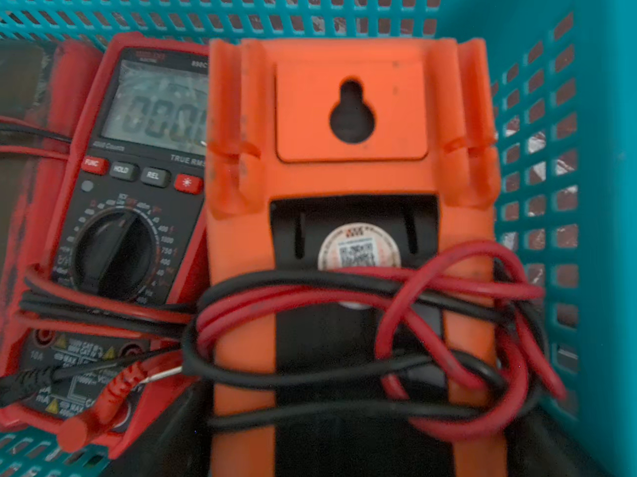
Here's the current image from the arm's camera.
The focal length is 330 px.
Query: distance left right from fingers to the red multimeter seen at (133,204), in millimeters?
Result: 96 mm left
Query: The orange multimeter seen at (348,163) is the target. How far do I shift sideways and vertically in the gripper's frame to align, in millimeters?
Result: 2 mm left and 63 mm up
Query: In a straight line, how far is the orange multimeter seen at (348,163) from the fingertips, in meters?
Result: 0.063 m
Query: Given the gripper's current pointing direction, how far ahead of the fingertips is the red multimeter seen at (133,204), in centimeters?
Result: 6.7 cm
